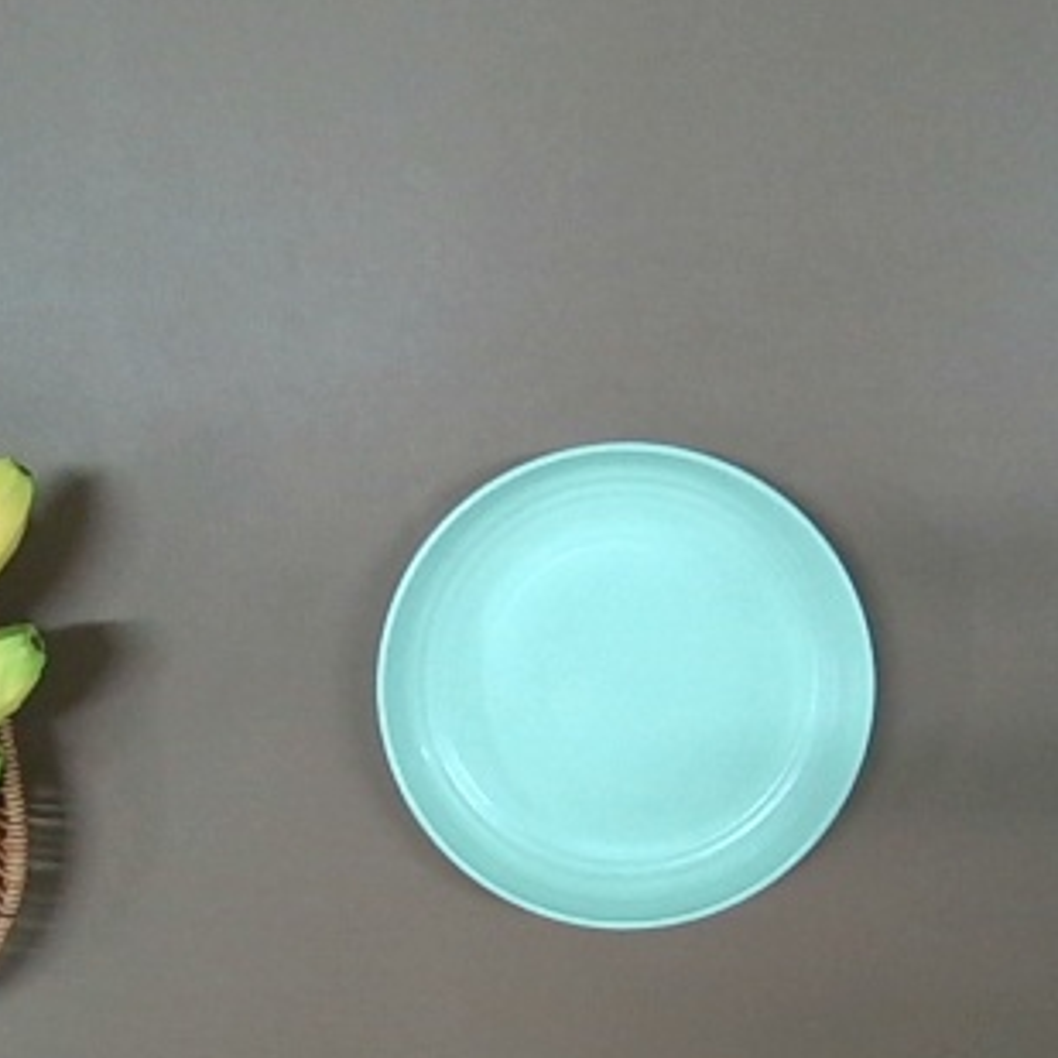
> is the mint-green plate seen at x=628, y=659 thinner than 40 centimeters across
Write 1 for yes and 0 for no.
1
